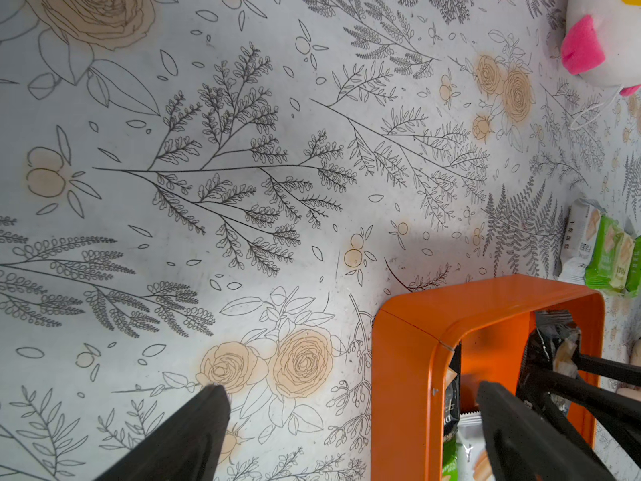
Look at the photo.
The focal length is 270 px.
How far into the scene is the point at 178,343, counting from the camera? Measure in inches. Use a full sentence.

The camera sees the point at 178,343 at a depth of 5.3 in.

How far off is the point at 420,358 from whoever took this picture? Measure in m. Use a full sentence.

Looking through the camera, the point at 420,358 is about 0.136 m away.

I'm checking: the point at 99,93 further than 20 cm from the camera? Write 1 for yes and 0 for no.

0

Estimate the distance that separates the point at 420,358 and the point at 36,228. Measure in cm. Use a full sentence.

From the point at 420,358 to the point at 36,228 it is 17.1 cm.

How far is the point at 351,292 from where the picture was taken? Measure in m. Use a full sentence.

The point at 351,292 sits 0.169 m from the camera.

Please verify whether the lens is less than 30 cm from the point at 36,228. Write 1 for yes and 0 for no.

1

